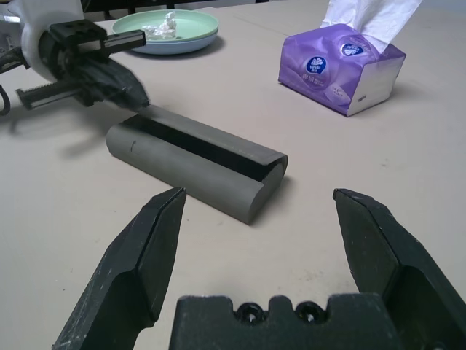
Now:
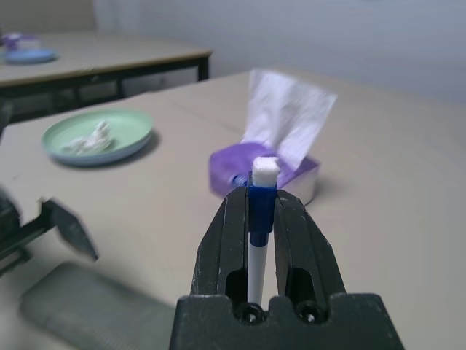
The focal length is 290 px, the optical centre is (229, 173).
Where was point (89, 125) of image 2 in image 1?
[155, 23]
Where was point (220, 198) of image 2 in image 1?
[289, 90]
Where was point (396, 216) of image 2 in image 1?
out of view
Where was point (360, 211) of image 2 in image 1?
[443, 115]
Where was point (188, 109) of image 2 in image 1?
[252, 22]
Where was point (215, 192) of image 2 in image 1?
[284, 82]
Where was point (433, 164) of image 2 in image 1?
out of view
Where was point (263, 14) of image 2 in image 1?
out of view
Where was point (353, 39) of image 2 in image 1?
out of view
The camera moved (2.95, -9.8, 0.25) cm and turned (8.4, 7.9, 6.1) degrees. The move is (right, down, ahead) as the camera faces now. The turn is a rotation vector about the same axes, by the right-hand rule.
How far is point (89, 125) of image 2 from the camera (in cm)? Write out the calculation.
Match in image 1: (155, 23)
Lens distortion: small
With the camera's turn undone = (155, 23) rotated by (-8.4, -7.9, -6.1) degrees = (103, 78)
Disparity in y = 78 - 125 = -47 px
Pixels from centre = 78 - 173 = -95 px
Depth = (focal length · move down - pixels from centre · move ahead) / disparity = (290 · (-9.8) - (-95) · 0.25) / (-47) = (-2842 - (-23.75)) / (-47) = -2818.25 / (-47) = 60.0 cm
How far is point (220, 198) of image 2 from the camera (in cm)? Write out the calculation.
Match in image 1: (289, 90)
Lens distortion: small
With the camera's turn undone = (289, 90) rotated by (-8.4, -7.9, -6.1) degrees = (241, 132)
Disparity in y = 132 - 198 = -66 px
Pixels from centre = 132 - 173 = -41 px
Depth = (focal length · move down - pixels from centre · move ahead) / disparity = (290 · (-9.8) - (-41) · 0.25) / (-66) = (-2842 - (-10.25)) / (-66) = -2831.75 / (-66) = 42.9 cm
